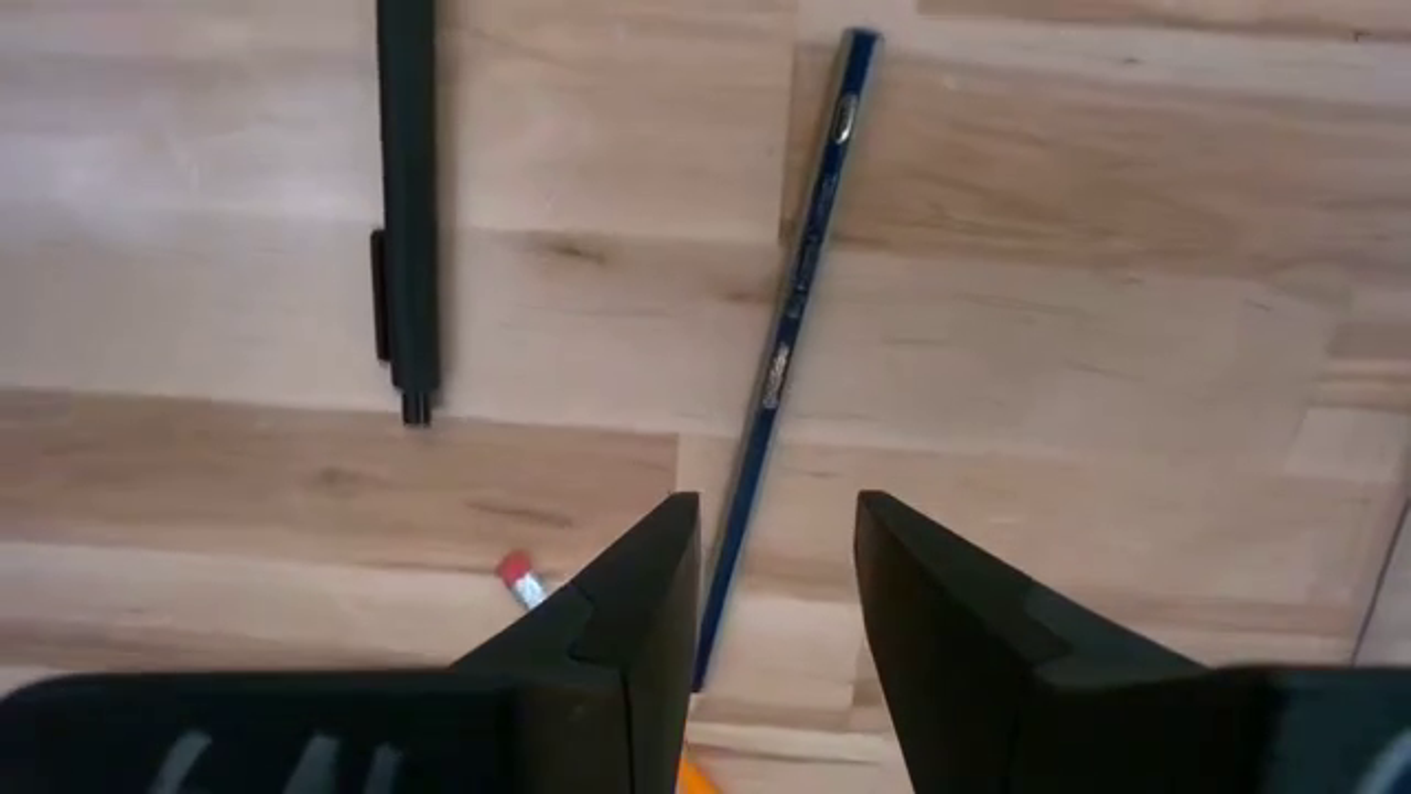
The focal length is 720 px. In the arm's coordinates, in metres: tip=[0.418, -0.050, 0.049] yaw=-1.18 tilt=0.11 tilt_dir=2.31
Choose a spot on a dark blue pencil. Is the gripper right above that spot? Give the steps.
Dark blue pencil: at (860, 45)
Where the gripper would land: (791, 386)
Error right in the picture ~ 0.010 m
Error up in the picture ~ 0.068 m
Picture right, in the arm's axes = (cos(yaw), sin(yaw)) = (cos(-1.18), sin(-1.18)) = (0.381, -0.925)
Picture up, in the arm's axes = (-sin(yaw), cos(yaw)) = (0.925, 0.381)
Move = error right * picture right + error up * picture up = 0.010 * (0.381, -0.925) + 0.068 * (0.925, 0.381) = (0.067, 0.017) m
New position = tip + move = (0.418, -0.050) + (0.067, 0.017) = (0.485, -0.033) m
Distance to move = sqrt(0.067**2 + 0.017**2) = 0.069 m
Lined up (within 0.02 m)? 0.069 >= 0.02, so no
